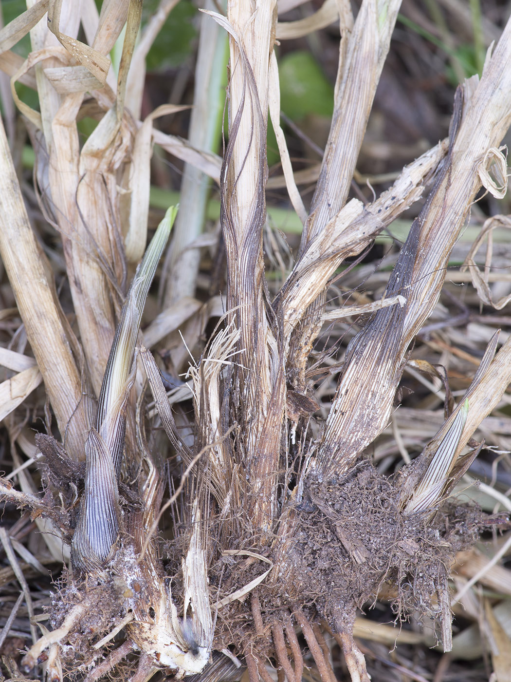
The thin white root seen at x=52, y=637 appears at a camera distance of 15.1 centimeters.
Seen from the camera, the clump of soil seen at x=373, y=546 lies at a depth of 17.0 centimeters.
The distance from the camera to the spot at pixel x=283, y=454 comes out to 17.3 centimeters.
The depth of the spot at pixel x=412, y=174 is 17.7 centimeters.
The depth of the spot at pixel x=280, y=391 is 16.6 centimeters.
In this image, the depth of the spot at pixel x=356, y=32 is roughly 18.3 centimeters.
